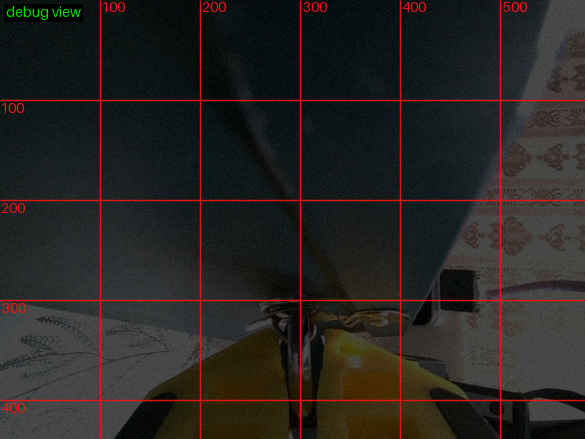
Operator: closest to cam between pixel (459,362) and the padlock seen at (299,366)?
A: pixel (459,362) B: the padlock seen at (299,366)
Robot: B
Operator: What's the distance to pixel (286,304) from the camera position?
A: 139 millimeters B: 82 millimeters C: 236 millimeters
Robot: B
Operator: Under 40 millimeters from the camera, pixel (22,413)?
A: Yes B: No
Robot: B
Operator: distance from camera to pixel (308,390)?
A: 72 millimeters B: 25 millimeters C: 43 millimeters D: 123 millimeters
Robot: A
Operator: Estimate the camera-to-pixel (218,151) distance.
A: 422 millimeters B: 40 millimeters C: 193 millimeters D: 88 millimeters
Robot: B
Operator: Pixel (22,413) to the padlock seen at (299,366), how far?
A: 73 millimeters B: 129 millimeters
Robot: A
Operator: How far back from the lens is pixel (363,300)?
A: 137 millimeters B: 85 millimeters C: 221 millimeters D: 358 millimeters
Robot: B
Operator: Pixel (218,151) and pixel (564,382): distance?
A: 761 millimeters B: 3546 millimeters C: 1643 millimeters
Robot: A
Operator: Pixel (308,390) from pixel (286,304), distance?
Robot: 19 millimeters.
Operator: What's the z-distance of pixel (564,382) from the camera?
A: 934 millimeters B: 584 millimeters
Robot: B
